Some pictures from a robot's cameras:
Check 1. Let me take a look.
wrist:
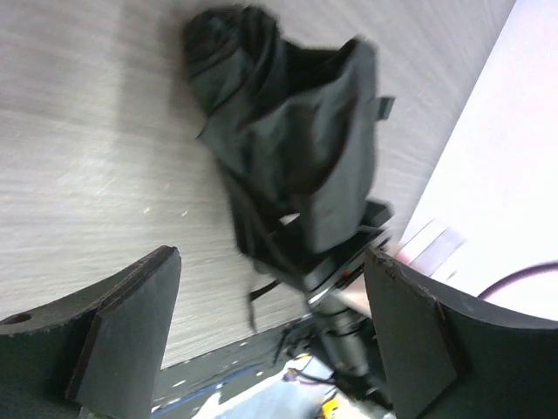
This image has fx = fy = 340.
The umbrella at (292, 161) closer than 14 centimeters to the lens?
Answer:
No.
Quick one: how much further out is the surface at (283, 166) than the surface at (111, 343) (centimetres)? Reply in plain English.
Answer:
Along the optical axis, the surface at (283, 166) is offset behind the surface at (111, 343) by 14.1 centimeters.
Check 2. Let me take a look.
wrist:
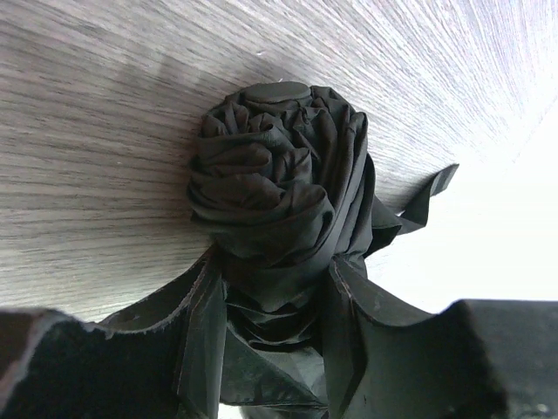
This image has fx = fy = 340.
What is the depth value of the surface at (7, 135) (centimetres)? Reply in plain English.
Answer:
Along the camera's viewing axis, the surface at (7, 135) is 8.2 centimeters out.
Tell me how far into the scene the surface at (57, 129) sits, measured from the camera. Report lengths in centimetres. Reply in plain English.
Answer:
The surface at (57, 129) sits 8.8 centimeters from the camera.
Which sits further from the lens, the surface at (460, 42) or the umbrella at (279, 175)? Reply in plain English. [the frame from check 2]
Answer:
Ranking the umbrella at (279, 175) and the surface at (460, 42) by depth, the farther comes out as the surface at (460, 42).
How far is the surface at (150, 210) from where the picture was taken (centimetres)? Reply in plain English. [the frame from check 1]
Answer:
From the lens, the surface at (150, 210) is about 25.3 centimeters away.
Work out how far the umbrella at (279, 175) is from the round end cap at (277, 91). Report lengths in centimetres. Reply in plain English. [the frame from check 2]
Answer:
From the umbrella at (279, 175) to the round end cap at (277, 91) it is 3.3 centimeters.
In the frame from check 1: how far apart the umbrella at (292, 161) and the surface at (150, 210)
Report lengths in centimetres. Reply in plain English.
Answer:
A straight line from the umbrella at (292, 161) to the surface at (150, 210) would be 11.7 centimeters long.
